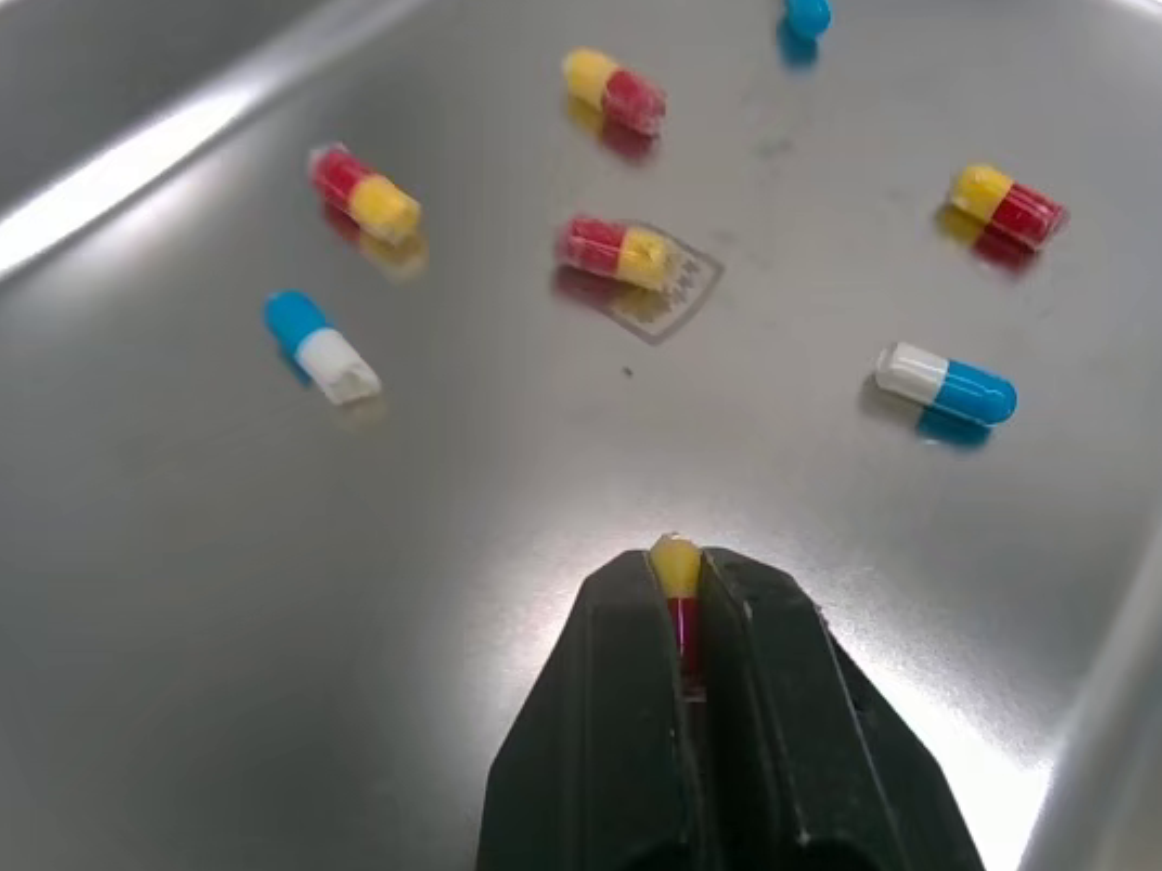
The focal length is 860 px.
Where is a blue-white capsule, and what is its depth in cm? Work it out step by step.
Position in the image: (295, 321)
Edge pixels: (272, 296), (361, 398)
Apparent span = √((361 − 272)² + (398 − 296)²) = 135 px
True span ≈ 2.0 cm
Depth = focal length × true span ÷ apparent span = 860 × 2.0 ÷ 135 = 12.7 cm
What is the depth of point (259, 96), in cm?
15.2
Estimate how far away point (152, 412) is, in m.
0.121
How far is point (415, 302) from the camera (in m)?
0.133
